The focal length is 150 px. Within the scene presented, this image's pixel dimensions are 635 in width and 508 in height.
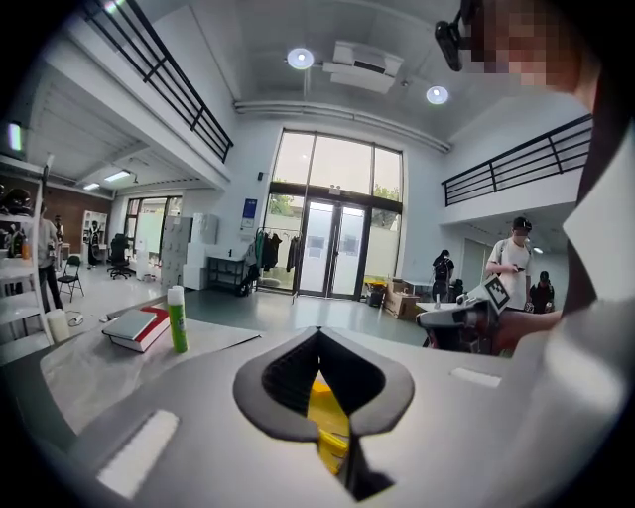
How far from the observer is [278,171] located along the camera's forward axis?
11.753 feet

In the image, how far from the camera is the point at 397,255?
383.5 centimetres

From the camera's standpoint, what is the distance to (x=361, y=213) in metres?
3.803

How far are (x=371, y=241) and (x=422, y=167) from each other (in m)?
2.789

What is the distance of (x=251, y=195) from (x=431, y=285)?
4.938 metres

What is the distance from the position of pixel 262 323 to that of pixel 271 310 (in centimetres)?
54.7

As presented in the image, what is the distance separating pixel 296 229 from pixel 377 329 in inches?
110.47

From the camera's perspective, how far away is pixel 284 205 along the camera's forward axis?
362.2 cm

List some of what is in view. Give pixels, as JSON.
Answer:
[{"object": "yellow drawer", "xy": [326, 422]}]

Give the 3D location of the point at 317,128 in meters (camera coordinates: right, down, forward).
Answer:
(0.026, -3.511, 3.480)

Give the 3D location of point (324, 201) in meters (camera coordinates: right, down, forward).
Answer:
(0.201, -1.312, 3.703)

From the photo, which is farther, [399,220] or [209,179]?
[399,220]

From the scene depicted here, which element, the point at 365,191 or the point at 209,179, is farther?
the point at 365,191

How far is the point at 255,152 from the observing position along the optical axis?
3.271 meters

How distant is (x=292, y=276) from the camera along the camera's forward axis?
11.848 ft

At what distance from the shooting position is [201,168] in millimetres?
2322

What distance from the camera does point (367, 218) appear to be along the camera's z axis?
12.394ft
